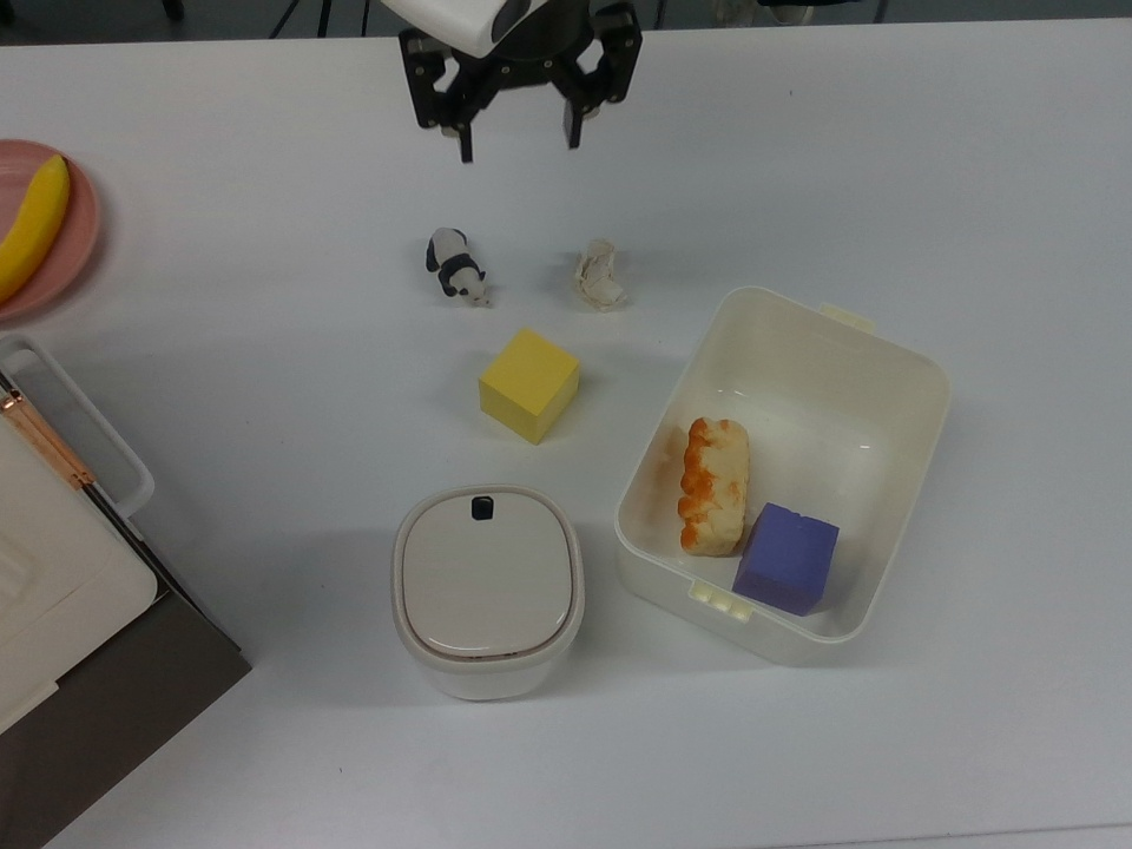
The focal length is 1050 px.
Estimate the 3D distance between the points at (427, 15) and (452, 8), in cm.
1.3
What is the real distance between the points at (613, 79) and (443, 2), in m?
0.181
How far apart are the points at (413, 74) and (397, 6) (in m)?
0.106
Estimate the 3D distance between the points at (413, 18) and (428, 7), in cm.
1.3
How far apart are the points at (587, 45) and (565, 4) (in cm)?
6.7
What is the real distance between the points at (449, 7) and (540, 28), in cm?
8.1
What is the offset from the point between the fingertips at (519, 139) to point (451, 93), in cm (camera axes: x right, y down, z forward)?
-4.1, -1.5, -4.9
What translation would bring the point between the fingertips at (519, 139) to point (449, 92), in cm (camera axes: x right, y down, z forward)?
-4.2, -1.6, -4.9
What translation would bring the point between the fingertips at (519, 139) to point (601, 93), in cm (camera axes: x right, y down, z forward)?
5.4, -1.9, -3.9
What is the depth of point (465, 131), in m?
0.669
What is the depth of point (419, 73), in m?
0.606
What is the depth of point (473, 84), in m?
0.642
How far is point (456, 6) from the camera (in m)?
0.491
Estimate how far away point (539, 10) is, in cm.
54.5
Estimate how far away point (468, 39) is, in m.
0.495
